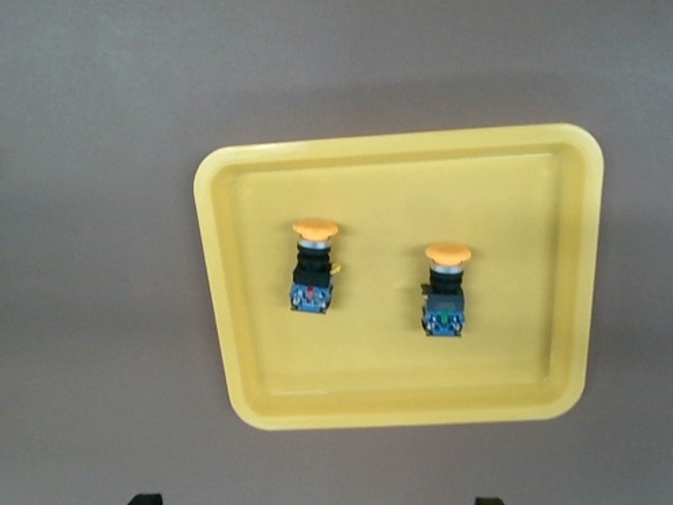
For a robot that picked up the yellow-orange cap @ (312, 229), which way would it carry it to reach the yellow tray @ (512, 193), left or right in the frame? Right
Is the yellow tray @ (512, 193) too wide for a parallel gripper with a 50 cm stroke? Answer yes or no. No
